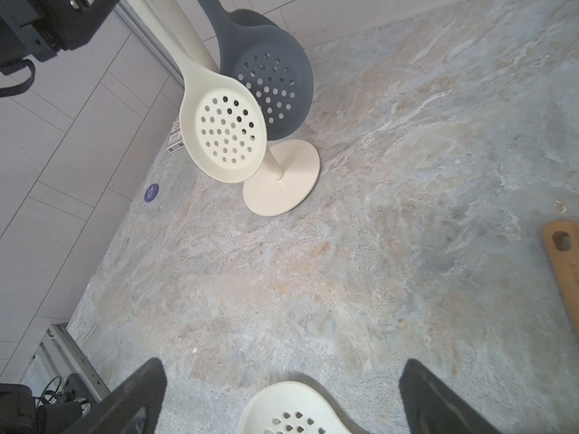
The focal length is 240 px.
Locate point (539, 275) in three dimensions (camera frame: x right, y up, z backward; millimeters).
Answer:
(219, -49, -219)

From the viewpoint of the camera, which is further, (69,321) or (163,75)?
(163,75)

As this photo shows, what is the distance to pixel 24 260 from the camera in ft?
1.80

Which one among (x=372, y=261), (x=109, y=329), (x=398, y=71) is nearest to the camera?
(x=372, y=261)

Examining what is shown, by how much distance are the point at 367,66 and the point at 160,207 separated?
51.3 centimetres

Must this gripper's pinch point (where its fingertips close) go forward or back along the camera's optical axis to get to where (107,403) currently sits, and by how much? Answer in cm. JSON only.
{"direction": "back", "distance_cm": 2.8}

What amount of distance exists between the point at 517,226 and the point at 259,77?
300mm

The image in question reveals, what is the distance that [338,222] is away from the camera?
1.091 feet

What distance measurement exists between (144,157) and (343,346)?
75.9cm

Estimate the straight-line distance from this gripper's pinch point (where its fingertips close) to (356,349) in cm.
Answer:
20.0

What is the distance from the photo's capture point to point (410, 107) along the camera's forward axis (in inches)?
13.91

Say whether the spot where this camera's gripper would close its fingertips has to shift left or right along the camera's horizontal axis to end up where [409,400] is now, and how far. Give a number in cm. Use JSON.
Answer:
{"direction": "right", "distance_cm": 4.5}

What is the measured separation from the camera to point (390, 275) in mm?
274

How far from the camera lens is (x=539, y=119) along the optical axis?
0.27 metres

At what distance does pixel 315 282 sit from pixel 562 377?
21.8cm

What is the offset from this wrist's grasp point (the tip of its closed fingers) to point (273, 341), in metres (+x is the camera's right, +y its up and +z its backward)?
(-0.019, -0.095, -0.215)

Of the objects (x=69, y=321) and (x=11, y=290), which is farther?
(x=69, y=321)

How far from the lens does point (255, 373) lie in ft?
0.99

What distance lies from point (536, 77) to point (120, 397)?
0.44m

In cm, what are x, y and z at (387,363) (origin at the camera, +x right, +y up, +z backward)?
(9.8, -13.9, -24.2)

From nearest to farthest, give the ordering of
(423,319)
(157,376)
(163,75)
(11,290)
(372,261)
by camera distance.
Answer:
1. (157,376)
2. (423,319)
3. (372,261)
4. (11,290)
5. (163,75)

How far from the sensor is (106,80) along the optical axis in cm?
64.0

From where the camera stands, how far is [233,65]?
0.28 m

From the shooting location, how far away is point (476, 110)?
0.31 metres

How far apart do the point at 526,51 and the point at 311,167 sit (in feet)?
0.92

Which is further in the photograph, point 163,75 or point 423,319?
point 163,75

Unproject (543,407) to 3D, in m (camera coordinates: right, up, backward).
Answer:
(0.194, -0.135, -0.186)
